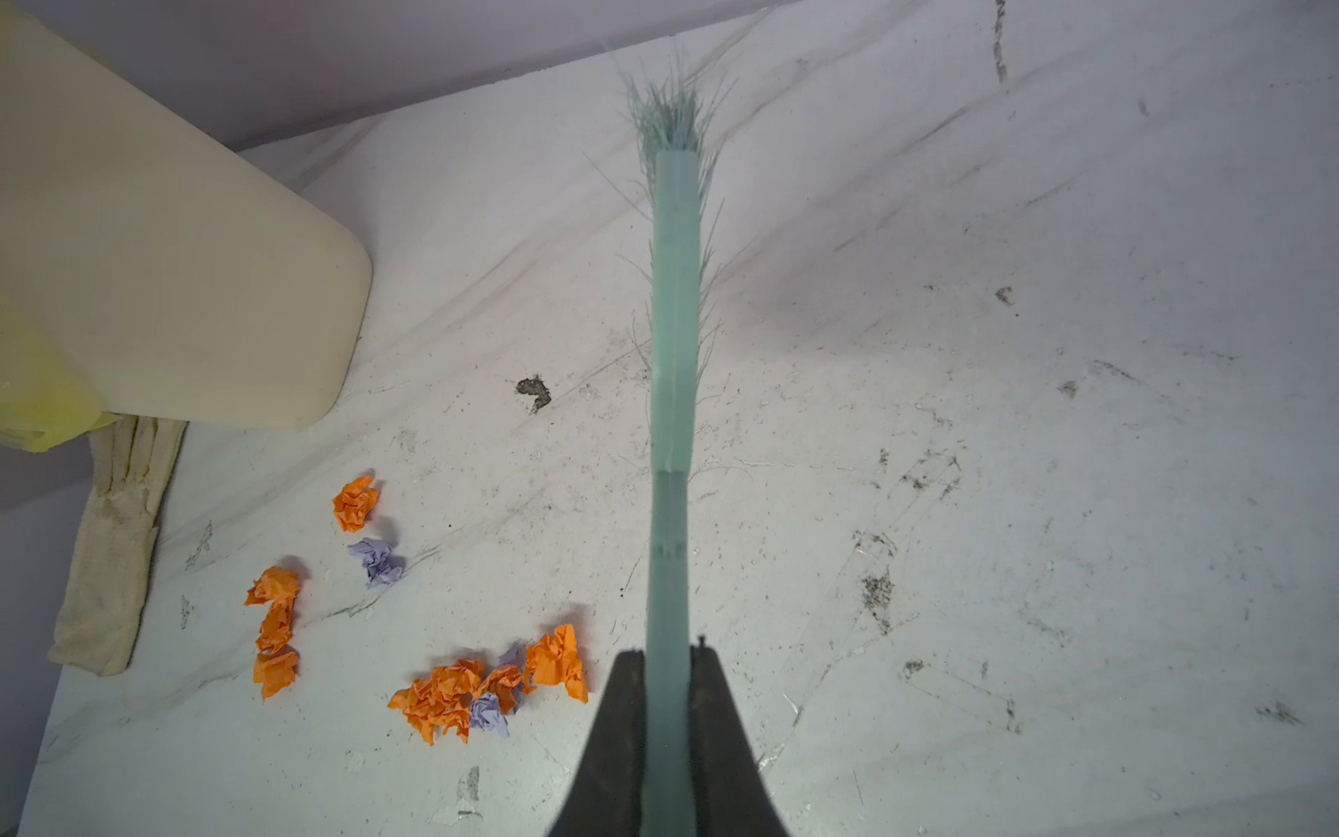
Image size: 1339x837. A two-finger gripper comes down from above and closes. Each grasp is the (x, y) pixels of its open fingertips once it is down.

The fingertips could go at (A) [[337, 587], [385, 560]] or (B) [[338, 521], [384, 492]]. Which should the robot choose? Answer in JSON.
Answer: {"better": "B", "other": "misses"}

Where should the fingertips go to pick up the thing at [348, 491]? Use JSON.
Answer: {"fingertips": [[328, 529], [395, 482]]}

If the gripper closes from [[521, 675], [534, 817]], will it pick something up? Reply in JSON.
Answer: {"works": false, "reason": "finger_hits_object"}

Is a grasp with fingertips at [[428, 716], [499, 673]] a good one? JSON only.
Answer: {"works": false, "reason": "too_narrow"}

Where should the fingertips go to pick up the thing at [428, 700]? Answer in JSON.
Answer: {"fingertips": [[472, 640], [510, 760]]}

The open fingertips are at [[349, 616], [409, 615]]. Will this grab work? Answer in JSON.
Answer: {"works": false, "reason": "misses"}

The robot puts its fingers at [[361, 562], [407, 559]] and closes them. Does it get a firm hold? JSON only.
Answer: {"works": true}

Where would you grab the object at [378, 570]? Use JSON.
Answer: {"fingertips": [[351, 562], [412, 543]]}

